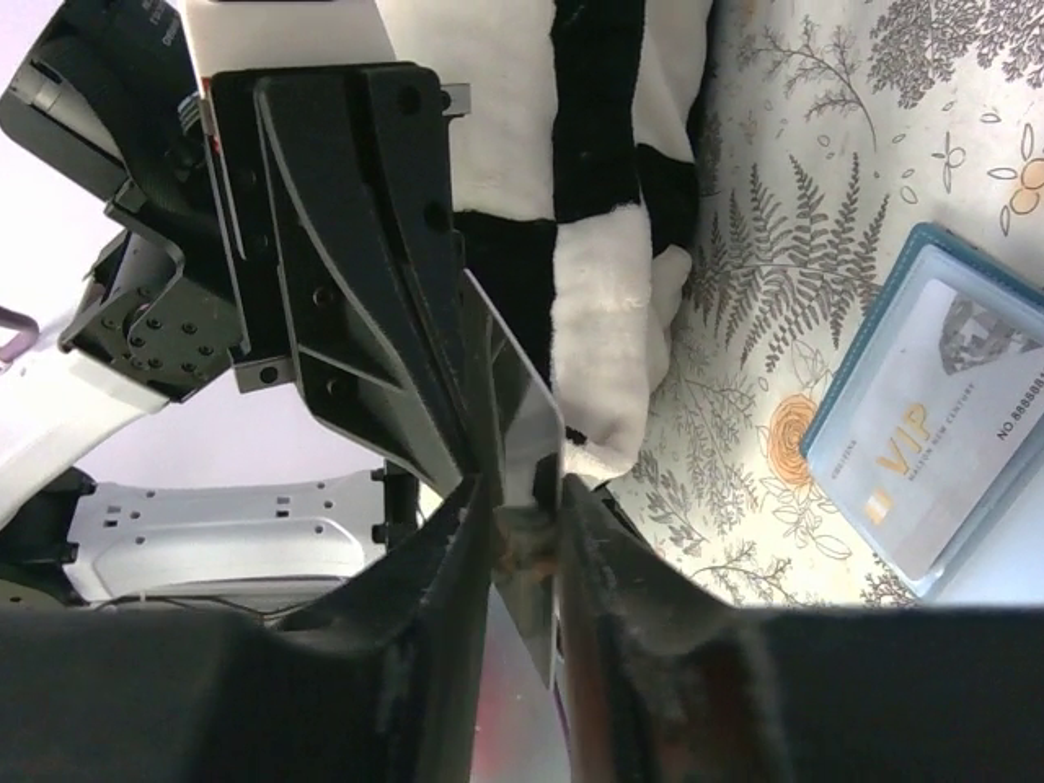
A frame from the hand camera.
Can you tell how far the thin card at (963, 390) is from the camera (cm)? 21.5 centimeters
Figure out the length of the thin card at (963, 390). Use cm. 8.4 centimeters
